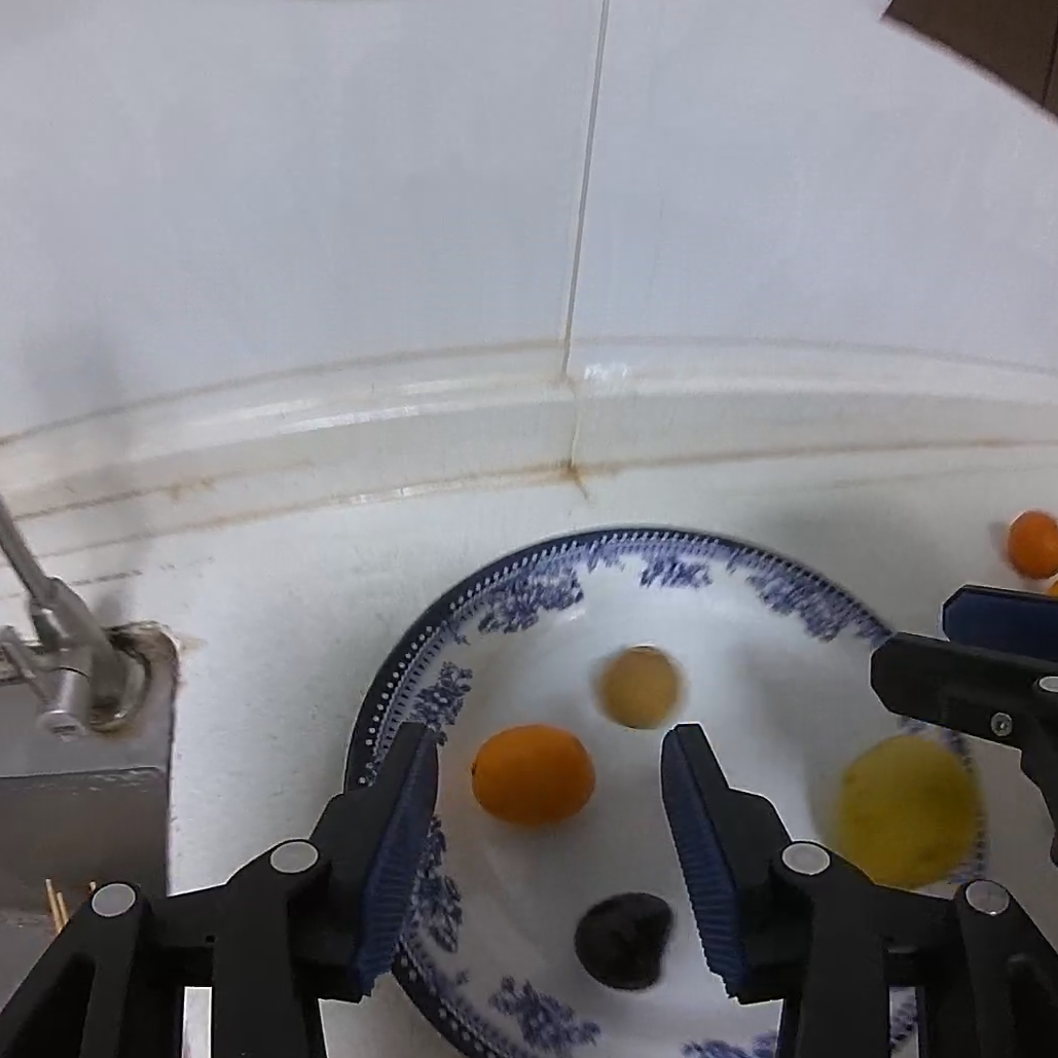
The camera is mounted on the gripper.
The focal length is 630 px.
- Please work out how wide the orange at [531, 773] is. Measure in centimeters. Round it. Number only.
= 3
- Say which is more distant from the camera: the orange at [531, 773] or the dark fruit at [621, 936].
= orange
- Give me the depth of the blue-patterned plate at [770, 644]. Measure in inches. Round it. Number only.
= 9
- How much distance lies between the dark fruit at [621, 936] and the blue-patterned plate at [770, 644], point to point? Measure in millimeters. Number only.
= 131
